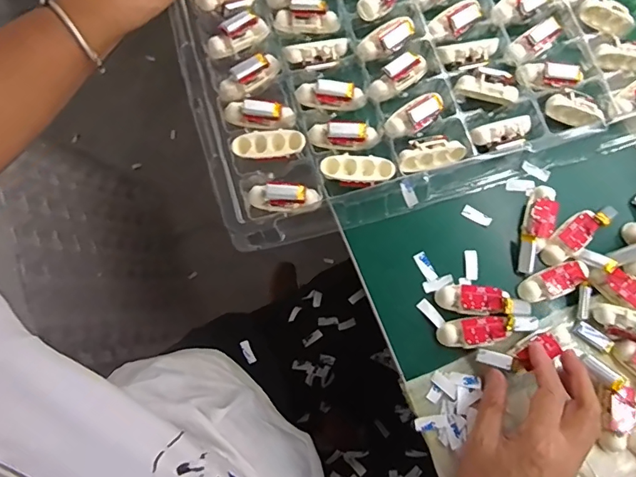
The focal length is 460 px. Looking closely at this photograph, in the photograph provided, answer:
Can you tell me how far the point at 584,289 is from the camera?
1.280ft

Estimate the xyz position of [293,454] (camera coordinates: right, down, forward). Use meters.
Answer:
(-0.025, 0.224, 0.483)

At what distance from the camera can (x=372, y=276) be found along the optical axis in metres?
0.42

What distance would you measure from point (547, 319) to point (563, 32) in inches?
11.20

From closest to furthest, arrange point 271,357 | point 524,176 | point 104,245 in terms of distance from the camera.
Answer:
1. point 524,176
2. point 271,357
3. point 104,245

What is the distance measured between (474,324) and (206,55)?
349mm

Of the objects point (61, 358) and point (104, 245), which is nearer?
point (61, 358)

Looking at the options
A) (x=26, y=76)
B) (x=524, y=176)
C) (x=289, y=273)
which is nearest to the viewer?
(x=26, y=76)

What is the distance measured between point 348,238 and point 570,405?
0.23 metres

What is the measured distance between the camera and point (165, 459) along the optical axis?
316mm

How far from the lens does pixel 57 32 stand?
1.139ft

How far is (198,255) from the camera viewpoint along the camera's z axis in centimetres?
118.6

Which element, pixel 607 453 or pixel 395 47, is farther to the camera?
pixel 395 47

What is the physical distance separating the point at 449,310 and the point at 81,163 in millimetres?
975

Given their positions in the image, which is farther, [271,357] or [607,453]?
[271,357]

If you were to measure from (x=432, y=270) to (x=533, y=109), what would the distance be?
0.583ft

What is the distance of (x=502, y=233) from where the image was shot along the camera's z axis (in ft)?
1.39

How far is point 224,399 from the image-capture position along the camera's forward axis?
0.47 meters

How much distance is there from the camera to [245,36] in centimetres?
46.1

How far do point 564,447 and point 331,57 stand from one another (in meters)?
0.39

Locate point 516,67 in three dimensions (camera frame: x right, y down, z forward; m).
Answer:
(0.195, -0.168, 0.444)

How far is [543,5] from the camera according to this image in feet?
1.46

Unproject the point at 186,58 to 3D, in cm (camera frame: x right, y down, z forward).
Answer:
(-12.5, -17.2, 45.1)
